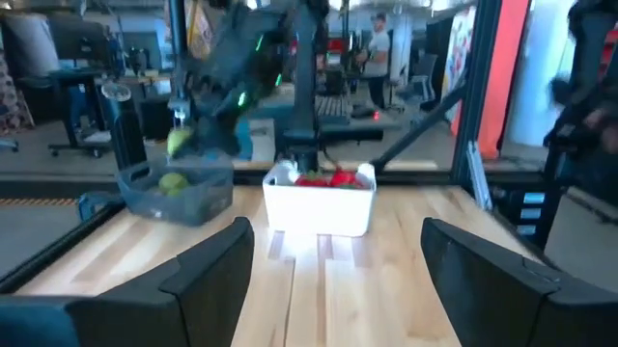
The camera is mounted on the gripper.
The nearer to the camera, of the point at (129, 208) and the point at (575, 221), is the point at (129, 208).
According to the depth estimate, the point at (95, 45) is 3.50 m from the camera.
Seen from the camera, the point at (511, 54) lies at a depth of 3.31 m.
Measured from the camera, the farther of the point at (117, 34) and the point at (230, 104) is the point at (117, 34).
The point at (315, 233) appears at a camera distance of 0.54 m.
